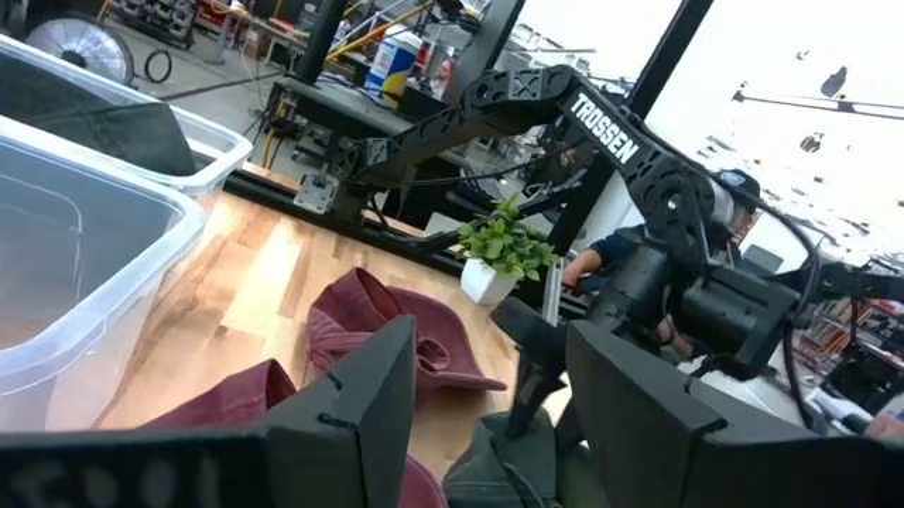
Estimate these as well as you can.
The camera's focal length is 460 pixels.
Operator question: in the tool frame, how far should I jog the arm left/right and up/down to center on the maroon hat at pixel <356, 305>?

11.5cm to the left and 15.4cm down

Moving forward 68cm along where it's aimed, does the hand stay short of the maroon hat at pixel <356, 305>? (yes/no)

no

